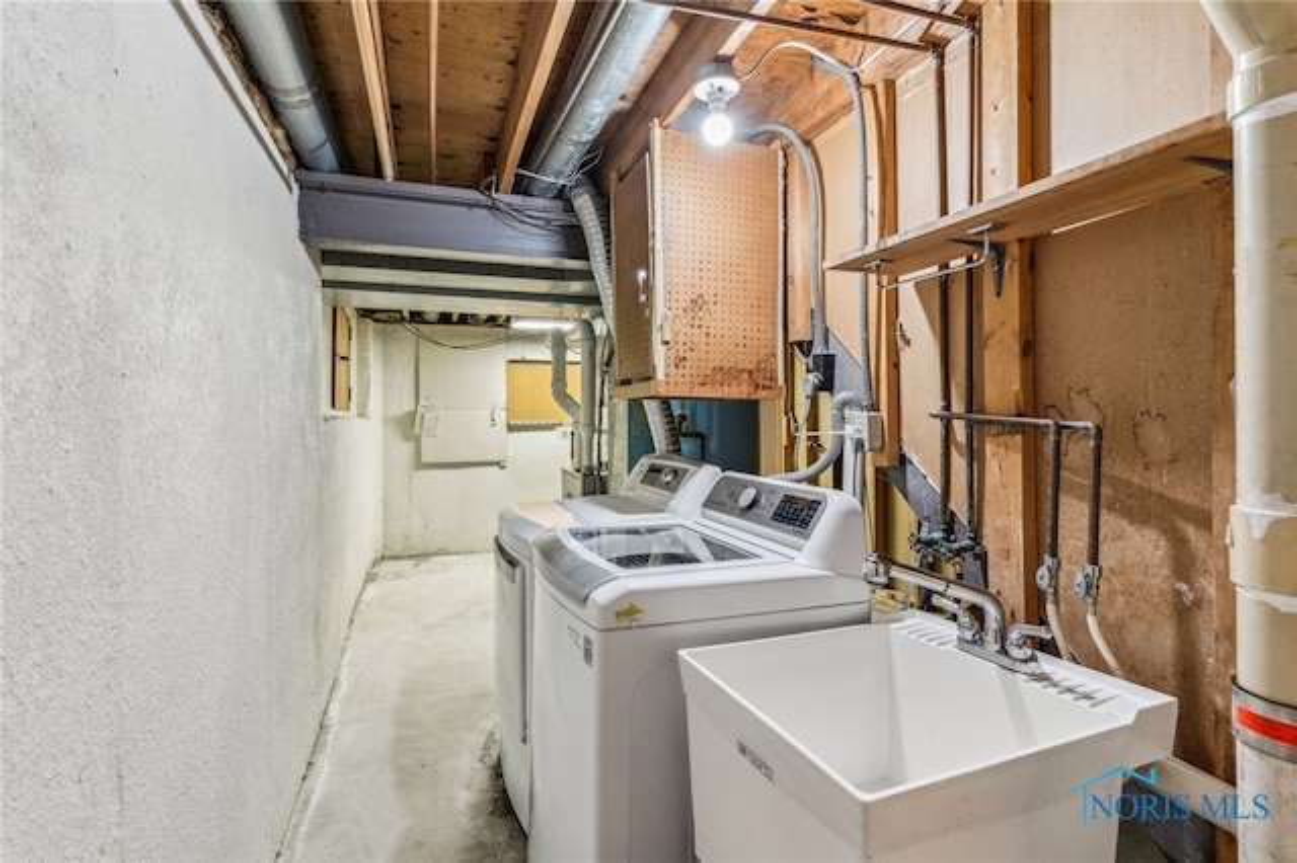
> What's the camera's distance to the washer lid at (623, 554)?
1.60 meters.
